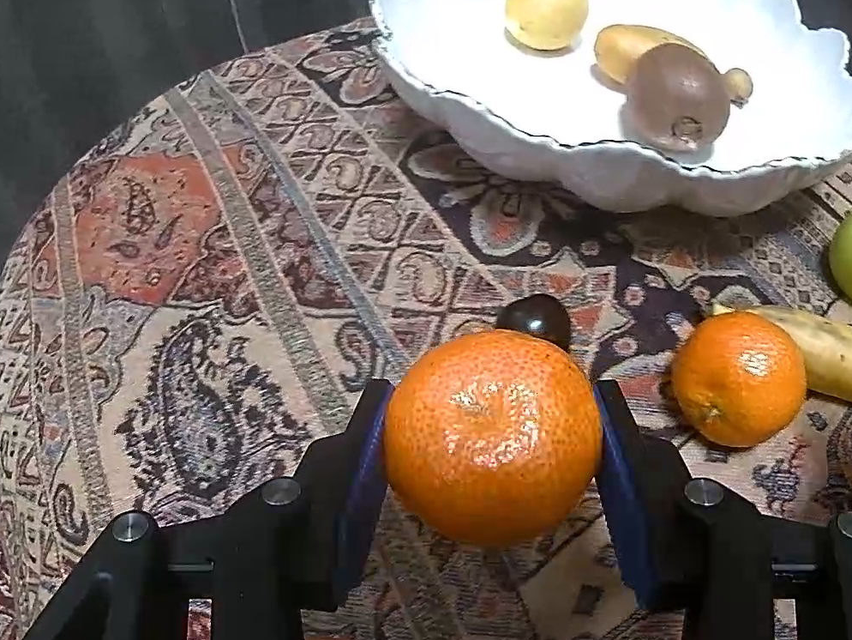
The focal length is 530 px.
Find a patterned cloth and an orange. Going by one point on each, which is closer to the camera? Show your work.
Patterned cloth: pixel (275, 238), depth ≈ 23.3 cm
Orange: pixel (495, 425), depth ≈ 9.1 cm
Comparison: 9.1 < 23.3
Answer: orange
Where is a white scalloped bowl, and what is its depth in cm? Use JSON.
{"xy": [532, 115], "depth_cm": 28.9}
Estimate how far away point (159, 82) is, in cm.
38.4
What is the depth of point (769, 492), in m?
0.154
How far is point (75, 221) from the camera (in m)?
0.241
